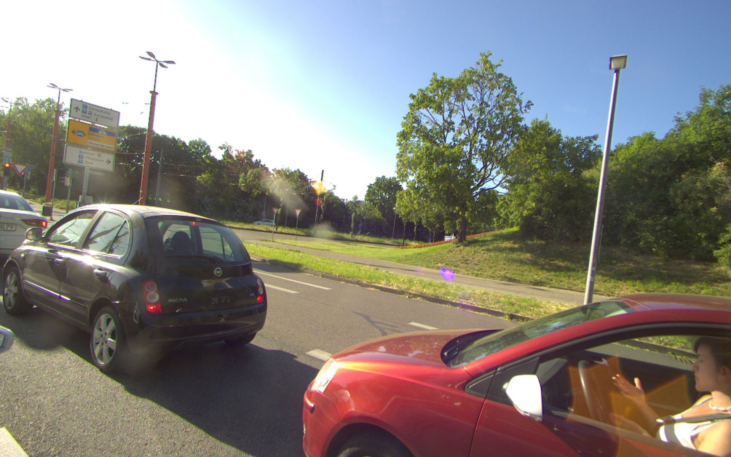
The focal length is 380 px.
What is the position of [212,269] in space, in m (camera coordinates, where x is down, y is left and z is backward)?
(0.30, 1.58, -3.84)

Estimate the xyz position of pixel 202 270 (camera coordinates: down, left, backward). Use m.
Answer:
(0.32, 1.69, -3.86)

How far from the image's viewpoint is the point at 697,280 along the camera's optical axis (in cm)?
1460

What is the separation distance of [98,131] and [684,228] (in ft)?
95.7

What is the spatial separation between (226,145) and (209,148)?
10.8 feet

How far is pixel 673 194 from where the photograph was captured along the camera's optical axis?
17.3 m

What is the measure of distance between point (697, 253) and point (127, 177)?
71.9 metres

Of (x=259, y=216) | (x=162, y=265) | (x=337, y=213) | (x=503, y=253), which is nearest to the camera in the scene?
(x=162, y=265)

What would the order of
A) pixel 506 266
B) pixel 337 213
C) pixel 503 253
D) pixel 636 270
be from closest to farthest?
1. pixel 636 270
2. pixel 506 266
3. pixel 503 253
4. pixel 337 213

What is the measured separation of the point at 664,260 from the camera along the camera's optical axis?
16.5 m

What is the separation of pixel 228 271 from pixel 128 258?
3.64 feet

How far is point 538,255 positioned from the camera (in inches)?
769

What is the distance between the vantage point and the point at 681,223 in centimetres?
1679

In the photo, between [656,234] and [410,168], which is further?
[410,168]

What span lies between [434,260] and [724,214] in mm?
13068

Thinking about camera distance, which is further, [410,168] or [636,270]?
[410,168]

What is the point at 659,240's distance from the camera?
16.8m

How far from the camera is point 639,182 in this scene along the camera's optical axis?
65.9 ft

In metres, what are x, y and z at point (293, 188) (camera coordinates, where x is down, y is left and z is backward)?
(-6.20, 9.40, -48.11)

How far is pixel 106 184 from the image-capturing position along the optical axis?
214ft

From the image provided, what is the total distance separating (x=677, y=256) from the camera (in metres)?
16.5

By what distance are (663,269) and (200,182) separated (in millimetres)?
68412

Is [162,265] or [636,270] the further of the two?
[636,270]
